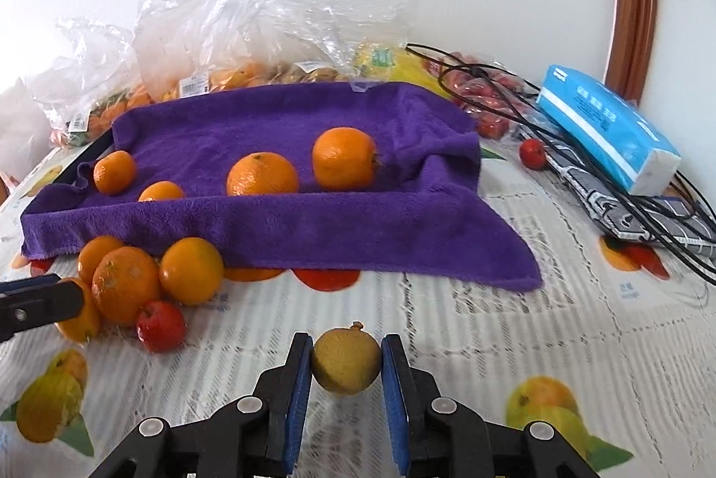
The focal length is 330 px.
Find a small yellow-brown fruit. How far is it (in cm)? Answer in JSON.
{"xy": [345, 362], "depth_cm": 10.4}
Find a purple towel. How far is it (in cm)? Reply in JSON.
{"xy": [288, 224], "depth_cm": 15.7}
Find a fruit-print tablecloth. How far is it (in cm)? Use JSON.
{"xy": [526, 324], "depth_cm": 14.2}
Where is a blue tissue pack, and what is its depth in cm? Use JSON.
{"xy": [611, 134], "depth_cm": 20.0}
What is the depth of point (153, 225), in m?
0.160
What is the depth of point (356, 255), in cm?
16.3
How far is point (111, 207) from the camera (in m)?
0.157
